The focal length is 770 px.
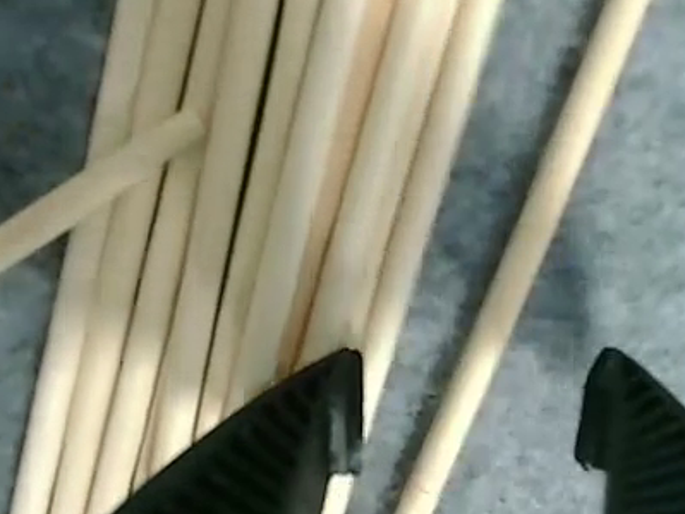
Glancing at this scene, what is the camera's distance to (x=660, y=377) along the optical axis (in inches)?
5.18

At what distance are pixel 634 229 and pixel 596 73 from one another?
0.089 feet

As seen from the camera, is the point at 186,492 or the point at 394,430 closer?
the point at 186,492

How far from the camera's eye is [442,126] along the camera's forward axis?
0.12 meters

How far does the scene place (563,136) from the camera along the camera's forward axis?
11.7 centimetres

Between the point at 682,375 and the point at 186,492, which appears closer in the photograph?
the point at 186,492

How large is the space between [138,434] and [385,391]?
4.2 centimetres

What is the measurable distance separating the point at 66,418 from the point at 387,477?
0.06 m

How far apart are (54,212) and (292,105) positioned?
0.128 ft

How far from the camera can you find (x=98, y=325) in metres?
0.13

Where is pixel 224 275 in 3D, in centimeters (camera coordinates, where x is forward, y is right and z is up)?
(12.7, -1.9, -0.3)

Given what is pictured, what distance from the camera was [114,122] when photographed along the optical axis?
120 mm

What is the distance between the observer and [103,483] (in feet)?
0.45

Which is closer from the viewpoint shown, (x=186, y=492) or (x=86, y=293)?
(x=186, y=492)

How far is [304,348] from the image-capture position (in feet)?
0.42

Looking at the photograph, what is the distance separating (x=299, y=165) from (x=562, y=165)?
0.04 m

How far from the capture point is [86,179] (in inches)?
4.72

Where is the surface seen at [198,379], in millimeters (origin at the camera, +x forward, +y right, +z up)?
(130, -23, -20)

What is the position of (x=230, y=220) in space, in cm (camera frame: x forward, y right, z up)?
(12.3, -1.7, 0.6)

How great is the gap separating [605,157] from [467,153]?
22 millimetres

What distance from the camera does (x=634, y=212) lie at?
0.402 ft
